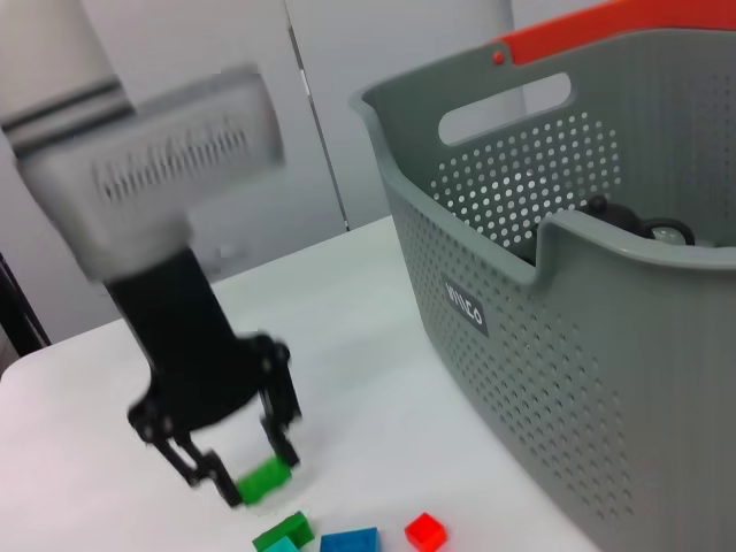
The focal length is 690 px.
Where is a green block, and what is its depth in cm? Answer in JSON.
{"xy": [271, 474], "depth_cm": 42.6}
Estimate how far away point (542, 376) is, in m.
0.320
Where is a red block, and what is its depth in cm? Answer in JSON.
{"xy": [426, 531], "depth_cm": 37.3}
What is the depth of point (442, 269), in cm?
40.2
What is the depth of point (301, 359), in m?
0.568
